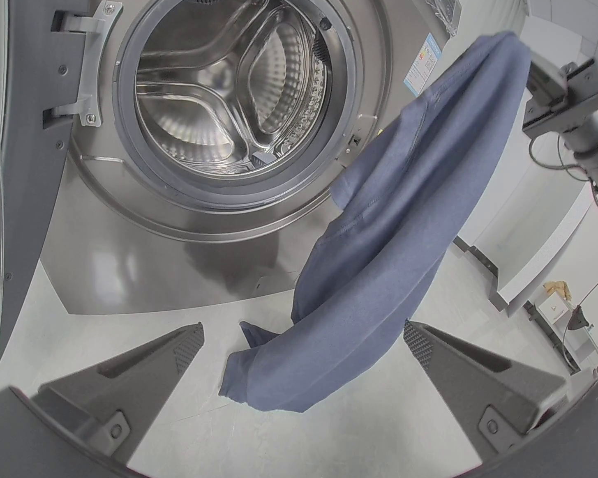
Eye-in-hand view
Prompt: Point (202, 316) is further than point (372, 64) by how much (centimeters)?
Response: approximately 21.9 centimeters

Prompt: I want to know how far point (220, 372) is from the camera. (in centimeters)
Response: approximately 39.6 centimeters

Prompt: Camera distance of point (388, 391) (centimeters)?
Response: approximately 50.0 centimeters

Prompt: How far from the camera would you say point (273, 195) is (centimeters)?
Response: approximately 34.2 centimeters

